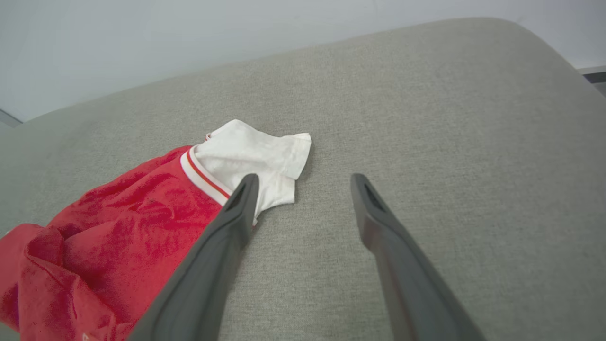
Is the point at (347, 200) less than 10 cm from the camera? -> No.
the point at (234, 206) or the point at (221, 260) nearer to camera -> The point at (221, 260).
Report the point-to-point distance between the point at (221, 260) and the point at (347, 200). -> 14.9 cm.
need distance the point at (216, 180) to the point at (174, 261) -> 7.8 cm.
